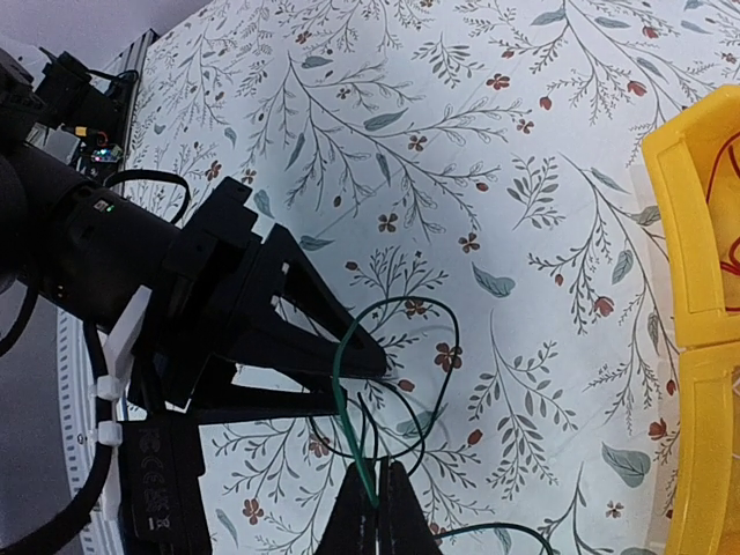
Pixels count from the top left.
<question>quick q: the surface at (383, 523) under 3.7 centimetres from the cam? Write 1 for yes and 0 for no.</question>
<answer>0</answer>
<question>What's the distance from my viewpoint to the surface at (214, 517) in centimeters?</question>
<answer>About 23.4 centimetres.</answer>
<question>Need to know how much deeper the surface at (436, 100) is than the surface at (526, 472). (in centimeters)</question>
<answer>About 8.4 centimetres.</answer>
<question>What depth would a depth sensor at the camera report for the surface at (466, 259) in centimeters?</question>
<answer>About 22.9 centimetres.</answer>
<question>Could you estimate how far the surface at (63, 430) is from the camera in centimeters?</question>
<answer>About 31.3 centimetres.</answer>
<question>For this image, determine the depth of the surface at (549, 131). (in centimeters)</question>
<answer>About 23.3 centimetres.</answer>
